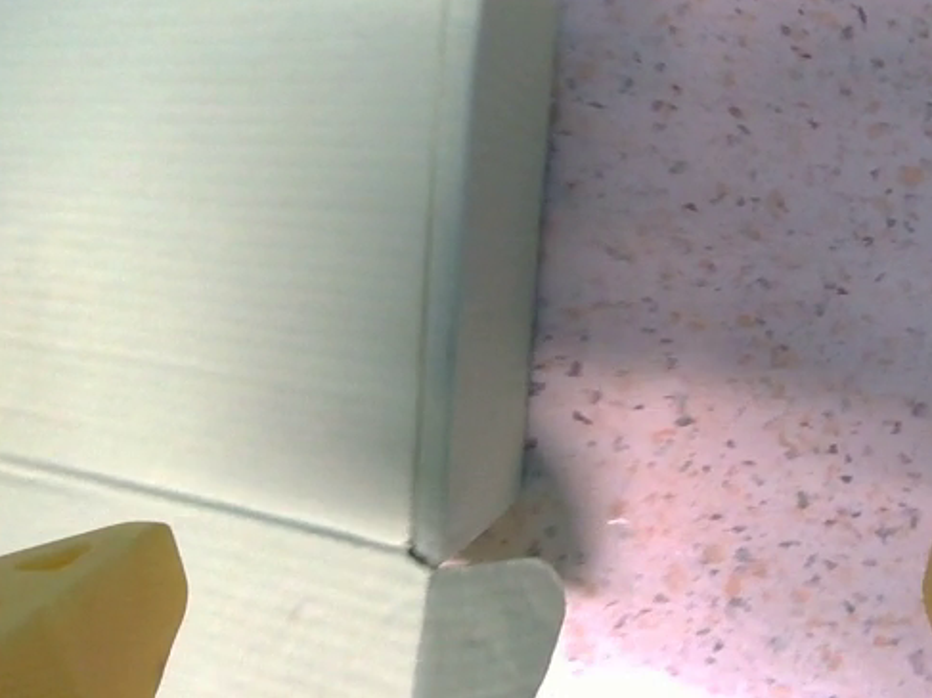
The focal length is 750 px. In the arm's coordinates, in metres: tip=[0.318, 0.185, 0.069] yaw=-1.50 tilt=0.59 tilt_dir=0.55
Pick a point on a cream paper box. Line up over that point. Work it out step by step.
Cream paper box: pixel (234, 176)
Going straight down, the gripper lands at: (638, 469)
Error right in the picture ≈ -0.065 m
Error up in the picture ≈ 0.057 m
Picture right, in the arm's axes = (cos(yaw), sin(yaw)) = (cos(-1.50), sin(-1.50)) = (0.071, -0.997)
Picture up, in the arm's axes = (-sin(yaw), cos(yaw)) = (0.997, 0.071)
Move = error right * picture right + error up * picture up = -0.065 * (0.071, -0.997) + 0.057 * (0.997, 0.071) = (0.052, 0.069) m
New position = tip + move = (0.318, 0.185) + (0.052, 0.069) = (0.370, 0.254) m
Distance to move = sqrt(0.052^2 + 0.069^2) = 0.086 m
Lined up before the move (within 0.02 m)? 0.086 >= 0.02, so no
